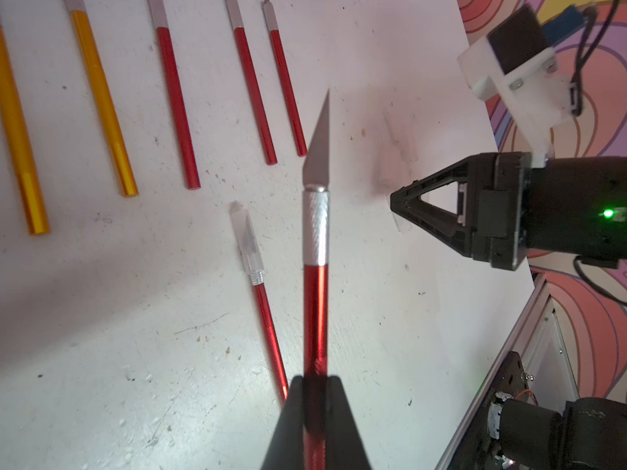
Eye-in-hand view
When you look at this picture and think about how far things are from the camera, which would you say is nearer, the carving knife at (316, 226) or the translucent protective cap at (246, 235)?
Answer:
The carving knife.
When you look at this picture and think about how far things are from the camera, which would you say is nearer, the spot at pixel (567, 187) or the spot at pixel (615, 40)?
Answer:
The spot at pixel (567, 187).
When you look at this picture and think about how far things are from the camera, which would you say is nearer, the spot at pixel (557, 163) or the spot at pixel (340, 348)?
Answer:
The spot at pixel (557, 163).
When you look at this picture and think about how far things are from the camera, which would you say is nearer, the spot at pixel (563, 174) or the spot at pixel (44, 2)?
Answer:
The spot at pixel (44, 2).
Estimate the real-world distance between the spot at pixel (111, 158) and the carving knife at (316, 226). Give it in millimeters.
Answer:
Approximately 137 mm.
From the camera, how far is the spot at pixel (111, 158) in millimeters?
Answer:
157 mm, roughly.
